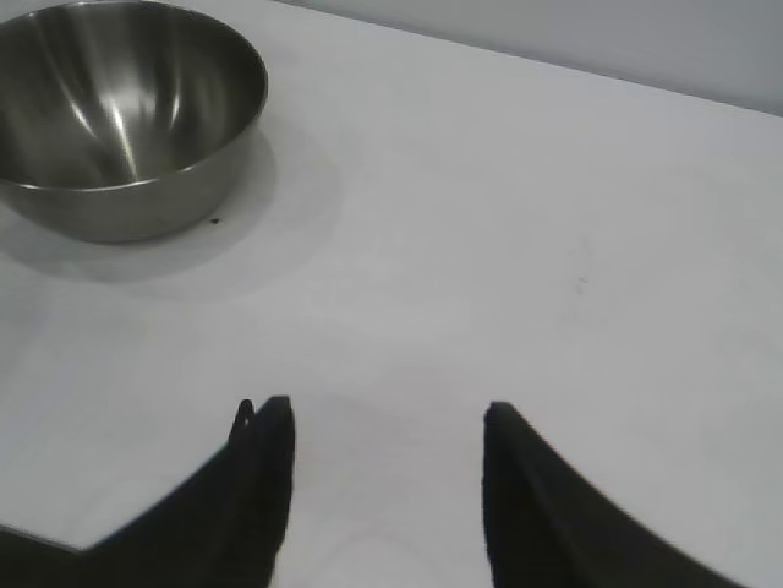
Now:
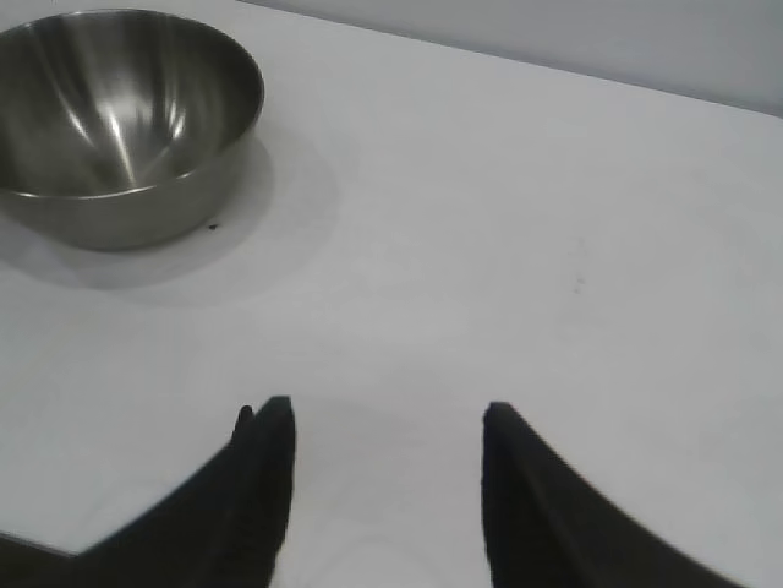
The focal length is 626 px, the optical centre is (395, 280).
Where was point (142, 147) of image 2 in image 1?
[145, 140]
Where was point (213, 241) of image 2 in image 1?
[215, 236]
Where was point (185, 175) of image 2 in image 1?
[187, 169]
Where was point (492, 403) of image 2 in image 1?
[493, 403]
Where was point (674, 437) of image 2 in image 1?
[675, 440]
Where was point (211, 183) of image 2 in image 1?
[213, 177]
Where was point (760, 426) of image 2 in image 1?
[762, 430]
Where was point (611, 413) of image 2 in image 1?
[612, 414]
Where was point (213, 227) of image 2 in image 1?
[215, 221]
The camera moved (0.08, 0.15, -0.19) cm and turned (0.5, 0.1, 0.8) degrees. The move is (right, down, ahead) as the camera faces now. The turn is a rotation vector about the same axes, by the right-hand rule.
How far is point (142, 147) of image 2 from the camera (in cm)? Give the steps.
In image 1: (145, 140)
Lens distortion: small
Without the rotation = (145, 140) rotated by (-0.5, -0.1, -0.8) degrees = (142, 149)
Disparity in y = 149 − 147 = 2 px, too small to triangulate
Depth by eye ≈ 42.5 cm
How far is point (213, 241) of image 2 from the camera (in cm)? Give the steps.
In image 1: (215, 236)
Lens distortion: small
Without the rotation = (215, 236) rotated by (-0.5, -0.1, -0.8) degrees = (213, 244)
Disparity in y = 244 − 241 = 3 px, too small to triangulate
Depth by eye ≈ 39.0 cm
